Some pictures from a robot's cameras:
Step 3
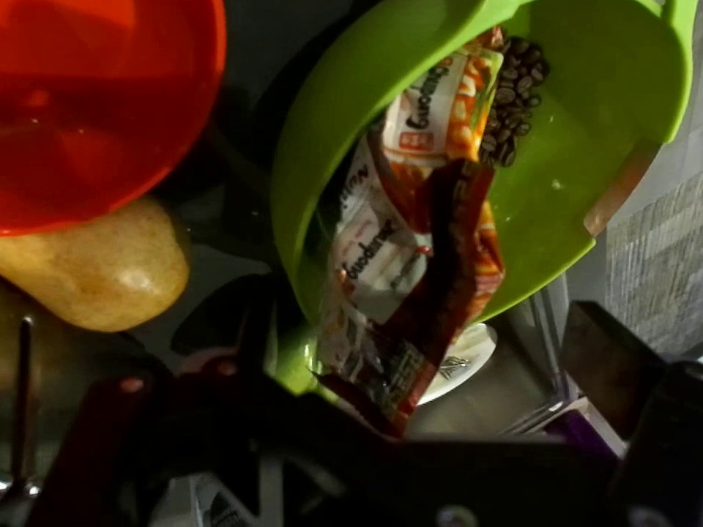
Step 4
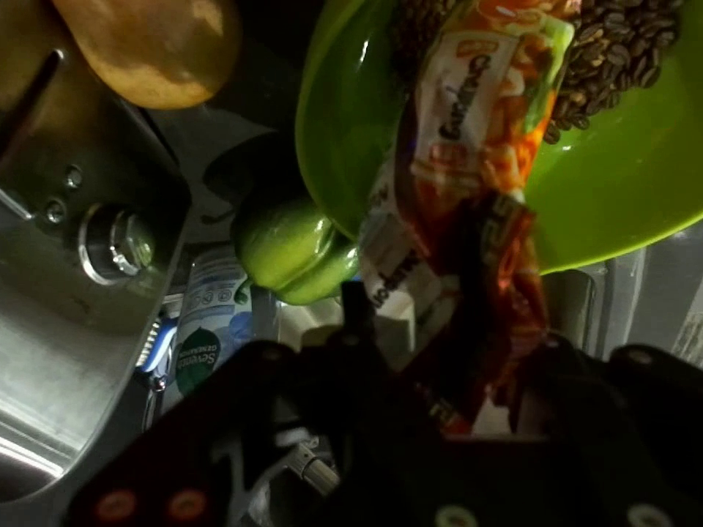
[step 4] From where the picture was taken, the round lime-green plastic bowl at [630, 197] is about 27.0 cm away.
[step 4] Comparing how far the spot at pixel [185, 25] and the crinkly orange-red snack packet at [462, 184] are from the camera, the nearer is the crinkly orange-red snack packet at [462, 184].
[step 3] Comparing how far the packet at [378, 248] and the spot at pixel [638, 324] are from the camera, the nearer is the packet at [378, 248].
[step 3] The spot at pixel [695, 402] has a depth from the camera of 10.6 cm.
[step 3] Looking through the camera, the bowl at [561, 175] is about 30.3 cm away.
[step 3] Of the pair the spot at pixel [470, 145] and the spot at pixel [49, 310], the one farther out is the spot at pixel [49, 310].
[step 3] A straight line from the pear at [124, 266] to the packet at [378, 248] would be 11.1 cm long.
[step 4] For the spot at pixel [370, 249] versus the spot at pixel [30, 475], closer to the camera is the spot at pixel [370, 249].
